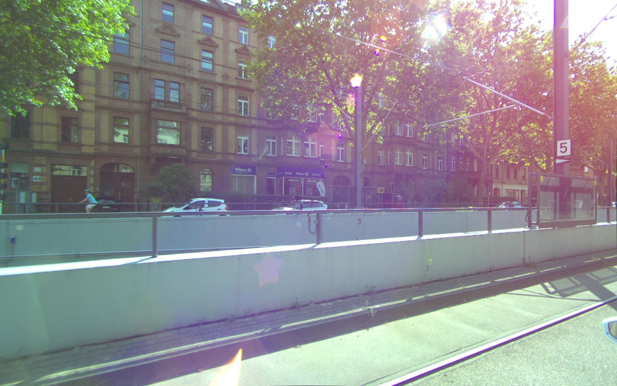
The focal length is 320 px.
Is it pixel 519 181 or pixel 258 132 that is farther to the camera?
pixel 519 181

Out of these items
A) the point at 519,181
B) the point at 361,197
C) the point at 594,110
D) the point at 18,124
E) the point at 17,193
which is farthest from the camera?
the point at 519,181

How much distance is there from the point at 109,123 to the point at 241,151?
11.5 m

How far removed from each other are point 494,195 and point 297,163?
30.5 metres

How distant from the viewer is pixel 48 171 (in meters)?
24.4

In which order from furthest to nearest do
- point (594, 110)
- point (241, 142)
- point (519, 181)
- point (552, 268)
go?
point (519, 181), point (594, 110), point (241, 142), point (552, 268)

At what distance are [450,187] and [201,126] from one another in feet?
104

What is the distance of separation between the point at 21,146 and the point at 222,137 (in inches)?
594

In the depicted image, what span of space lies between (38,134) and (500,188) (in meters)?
63.2

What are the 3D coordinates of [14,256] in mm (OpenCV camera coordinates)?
(-7989, 1578, 8543)

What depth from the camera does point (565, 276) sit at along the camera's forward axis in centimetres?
613

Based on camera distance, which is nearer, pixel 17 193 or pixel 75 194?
pixel 17 193

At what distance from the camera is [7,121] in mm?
23209

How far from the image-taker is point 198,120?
30.1 metres

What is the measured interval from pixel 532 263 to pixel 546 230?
3.87 ft

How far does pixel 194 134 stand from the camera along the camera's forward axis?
1176 inches

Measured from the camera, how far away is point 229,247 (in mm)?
11436

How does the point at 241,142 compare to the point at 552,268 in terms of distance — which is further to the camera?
the point at 241,142

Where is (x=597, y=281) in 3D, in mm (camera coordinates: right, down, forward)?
(5274, 1521, 5827)

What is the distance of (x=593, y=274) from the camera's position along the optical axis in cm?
627

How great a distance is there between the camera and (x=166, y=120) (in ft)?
91.0

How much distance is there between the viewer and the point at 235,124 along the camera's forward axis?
105 ft

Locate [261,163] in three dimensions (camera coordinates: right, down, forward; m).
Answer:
(-5.20, -3.19, 33.09)
